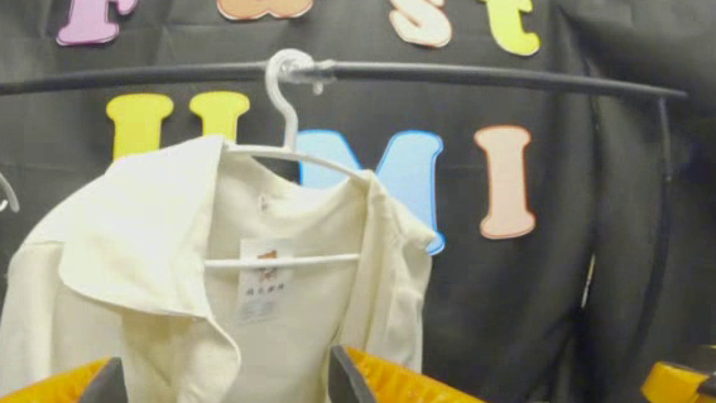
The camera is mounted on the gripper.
I'd like to know which is nearer the camera: the spot at x=130, y=96 or the spot at x=476, y=140. Answer: The spot at x=130, y=96
From this vantage point, how far off is the spot at x=128, y=226? No need to be exact. Answer: Approx. 22 cm
depth from camera for the spot at x=312, y=387
No need to be exact. Answer: Approx. 45 cm
Estimate depth: the spot at x=469, y=287. No need to be exact. Answer: Approx. 104 cm
